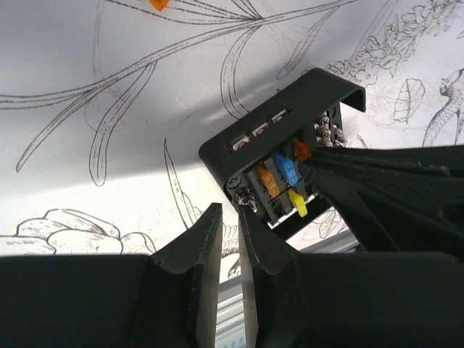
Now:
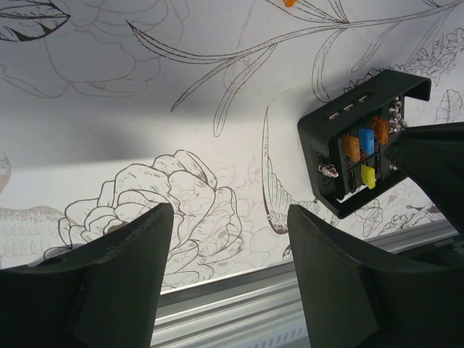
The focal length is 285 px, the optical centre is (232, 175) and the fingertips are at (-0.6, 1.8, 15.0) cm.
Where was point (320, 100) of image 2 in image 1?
[236, 117]
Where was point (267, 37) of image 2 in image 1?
[139, 55]
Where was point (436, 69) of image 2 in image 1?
[391, 59]
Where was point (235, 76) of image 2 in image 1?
[103, 113]
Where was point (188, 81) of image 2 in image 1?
[28, 131]
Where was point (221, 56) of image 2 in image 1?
[71, 92]
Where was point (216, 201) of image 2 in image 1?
[125, 249]
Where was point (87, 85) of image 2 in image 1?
out of view
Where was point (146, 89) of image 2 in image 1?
out of view
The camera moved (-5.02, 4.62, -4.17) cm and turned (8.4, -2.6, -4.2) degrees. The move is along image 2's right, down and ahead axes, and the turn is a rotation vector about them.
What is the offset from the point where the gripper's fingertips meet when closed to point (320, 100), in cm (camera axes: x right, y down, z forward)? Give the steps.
Same point in image 1: (236, 117)
Lens distortion: small
Without the rotation = (236, 117) rotated by (-8.4, 2.6, 4.2) degrees = (251, 160)
Shift in x = 251 - 320 = -69 px
Pixels from centre = 251 - 232 = 19 px
Depth = (focal length · move right - pixels from centre · move ahead) / shift = (285 · (-5.02) - 19 · (-4.17)) / (-69) = (-1430.7 - (-79.23)) / (-69) = -1351.47 / (-69) = 19.6 cm
Right of the camera = (x - centre x) · depth / focal length = (320 - 232) · 19.6 / 285 = 6.1 cm
Down from the camera = (y - centre y) · depth / focal length = (100 - 175) · 19.6 / 285 = -5.2 cm
From the fingertips = (right, down, depth) - fingertips = (6.1, -5.2, 19.6) - (-0.6, 1.8, 15.0) = (6.7, -7.0, 4.6) cm
Between the fingers? no
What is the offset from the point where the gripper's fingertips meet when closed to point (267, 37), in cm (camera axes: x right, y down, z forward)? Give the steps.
Same point in image 1: (139, 55)
Lens distortion: small
Without the rotation = (139, 55) rotated by (-8.4, 2.6, 4.2) degrees = (164, 97)
Shift in x = 164 - 267 = -103 px
Pixels from centre = 164 - 232 = -68 px
Depth = (focal length · move right - pixels from centre · move ahead) / shift = (285 · (-5.02) - (-68) · (-4.17)) / (-103) = (-1430.7 - 283.56) / (-103) = -1714.26 / (-103) = 16.6 cm
Right of the camera = (x - centre x) · depth / focal length = (267 - 232) · 16.6 / 285 = 2.0 cm
Down from the camera = (y - centre y) · depth / focal length = (37 - 175) · 16.6 / 285 = -8.0 cm
From the fingertips = (right, down, depth) - fingertips = (2.0, -8.0, 16.6) - (-0.6, 1.8, 15.0) = (2.6, -9.8, 1.6) cm
Between the fingers? no
